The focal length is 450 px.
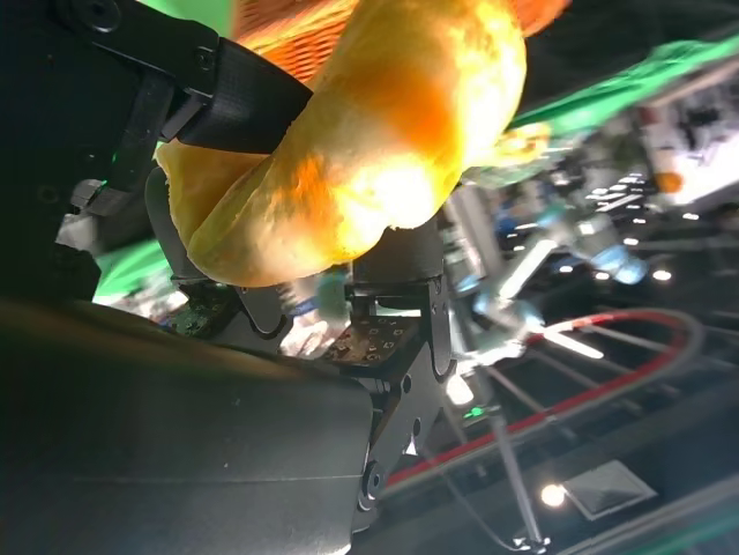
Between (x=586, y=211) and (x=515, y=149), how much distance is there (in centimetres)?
29.1

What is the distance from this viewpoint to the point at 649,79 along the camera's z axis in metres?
0.914

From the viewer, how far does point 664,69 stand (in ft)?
2.944

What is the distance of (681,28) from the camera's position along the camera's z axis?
80.0cm

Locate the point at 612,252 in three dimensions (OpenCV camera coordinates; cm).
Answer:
(55.8, -5.6, 104.5)

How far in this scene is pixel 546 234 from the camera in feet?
4.367

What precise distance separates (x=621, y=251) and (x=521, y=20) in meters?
0.772

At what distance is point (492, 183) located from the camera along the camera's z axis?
103.2 centimetres

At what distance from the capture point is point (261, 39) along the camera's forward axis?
0.249 metres

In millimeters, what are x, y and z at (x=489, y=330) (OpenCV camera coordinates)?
(414, 194, 1623)

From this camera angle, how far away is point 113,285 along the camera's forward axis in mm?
853

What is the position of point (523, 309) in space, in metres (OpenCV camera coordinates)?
(0.522, 0.115, 1.570)

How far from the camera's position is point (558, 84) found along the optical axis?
2.650ft

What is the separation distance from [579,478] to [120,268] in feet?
9.865

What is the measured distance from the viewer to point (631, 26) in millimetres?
801
